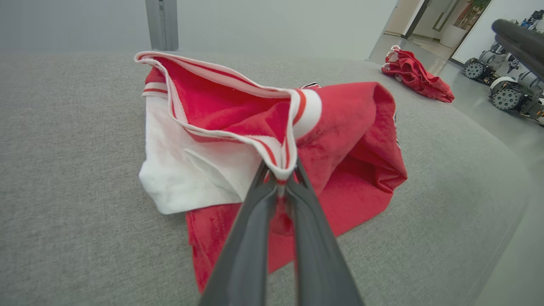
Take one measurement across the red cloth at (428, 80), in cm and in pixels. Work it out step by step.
Actual size ≈ 17.2 cm
Opposite edges: (386, 56), (453, 94)
Apparent size = √((453 - 386)² + (94 - 56)²) = 77 px
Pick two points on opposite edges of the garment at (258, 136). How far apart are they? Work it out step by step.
Actual size ≈ 15.0 cm
Opposite edges: (191, 163), (383, 87)
Apparent size = √((383 - 191)² + (163 - 87)²) = 206 px
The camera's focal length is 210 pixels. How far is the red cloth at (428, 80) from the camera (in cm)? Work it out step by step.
Distance = focal length · actual size / apparent size = 210 · 17.2 / 77 = 46.9 cm
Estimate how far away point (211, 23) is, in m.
0.64
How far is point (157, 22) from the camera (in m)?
0.57
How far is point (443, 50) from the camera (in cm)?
353.6
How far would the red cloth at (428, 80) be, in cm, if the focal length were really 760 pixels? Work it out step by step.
Distance = focal length · actual size / apparent size = 760 · 17.2 / 77 = 169.8 cm
